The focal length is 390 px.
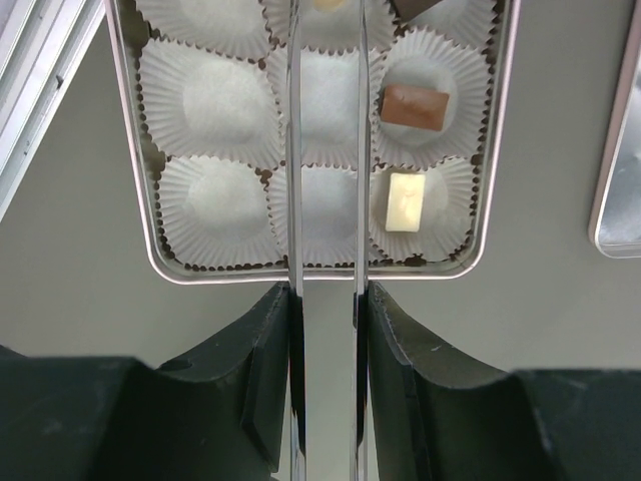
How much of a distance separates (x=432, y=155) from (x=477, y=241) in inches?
2.15

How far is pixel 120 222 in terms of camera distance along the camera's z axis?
261 mm

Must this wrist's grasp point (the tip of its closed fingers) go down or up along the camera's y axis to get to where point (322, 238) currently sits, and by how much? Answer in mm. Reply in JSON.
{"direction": "up", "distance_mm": 20}

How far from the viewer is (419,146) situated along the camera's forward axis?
0.735 ft

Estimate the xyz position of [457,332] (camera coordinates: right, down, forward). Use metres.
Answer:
(0.102, 0.070, 0.302)

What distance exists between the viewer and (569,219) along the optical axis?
0.272m

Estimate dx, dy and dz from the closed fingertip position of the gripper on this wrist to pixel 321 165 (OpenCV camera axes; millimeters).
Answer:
(-3, -60, 65)

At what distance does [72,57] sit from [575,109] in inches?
12.18

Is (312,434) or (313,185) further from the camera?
(312,434)

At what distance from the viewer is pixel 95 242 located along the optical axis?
0.265 meters

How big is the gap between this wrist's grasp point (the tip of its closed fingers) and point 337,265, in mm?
81

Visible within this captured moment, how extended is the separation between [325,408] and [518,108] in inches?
10.45

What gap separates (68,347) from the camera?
0.967 feet

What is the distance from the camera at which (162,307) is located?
28.5 cm

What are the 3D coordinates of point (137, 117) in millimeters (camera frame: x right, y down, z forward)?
(-95, -62, 197)

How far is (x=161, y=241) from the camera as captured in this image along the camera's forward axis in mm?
220

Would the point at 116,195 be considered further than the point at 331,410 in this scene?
No

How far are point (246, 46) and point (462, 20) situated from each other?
0.108 m

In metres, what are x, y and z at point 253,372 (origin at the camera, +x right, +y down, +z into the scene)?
(-0.013, 0.024, 0.071)

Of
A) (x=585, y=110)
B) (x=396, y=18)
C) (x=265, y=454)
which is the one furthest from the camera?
(x=585, y=110)

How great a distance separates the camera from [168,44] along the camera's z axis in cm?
19.5

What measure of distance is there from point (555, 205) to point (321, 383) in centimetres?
21.8

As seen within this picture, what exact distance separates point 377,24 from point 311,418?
292 millimetres

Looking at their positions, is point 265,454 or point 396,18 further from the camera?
point 396,18

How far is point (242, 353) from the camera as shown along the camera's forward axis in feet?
0.268

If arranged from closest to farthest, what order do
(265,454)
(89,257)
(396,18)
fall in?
(265,454) → (396,18) → (89,257)

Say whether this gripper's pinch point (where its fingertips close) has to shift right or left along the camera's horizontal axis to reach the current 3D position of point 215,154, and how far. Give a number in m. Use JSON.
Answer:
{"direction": "left", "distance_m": 0.061}
